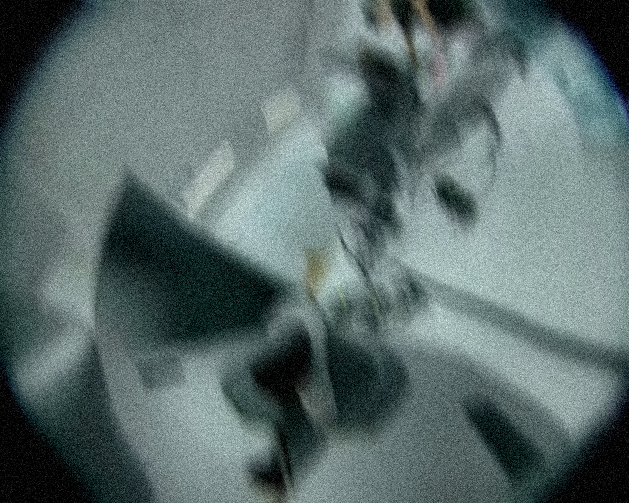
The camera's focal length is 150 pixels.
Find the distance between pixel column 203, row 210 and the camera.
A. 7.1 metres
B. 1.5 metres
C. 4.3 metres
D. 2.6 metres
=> D
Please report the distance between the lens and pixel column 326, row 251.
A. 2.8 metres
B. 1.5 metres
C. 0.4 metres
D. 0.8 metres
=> A
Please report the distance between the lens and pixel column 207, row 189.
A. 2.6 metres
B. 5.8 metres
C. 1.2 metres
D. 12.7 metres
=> A
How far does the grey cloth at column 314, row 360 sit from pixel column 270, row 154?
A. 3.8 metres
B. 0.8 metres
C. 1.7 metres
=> A
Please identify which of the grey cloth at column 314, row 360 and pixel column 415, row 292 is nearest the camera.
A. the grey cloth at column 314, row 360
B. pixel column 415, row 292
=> A
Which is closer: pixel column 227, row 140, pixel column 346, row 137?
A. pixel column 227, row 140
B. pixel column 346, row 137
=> B
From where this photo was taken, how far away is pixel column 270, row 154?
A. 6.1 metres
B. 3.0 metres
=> B
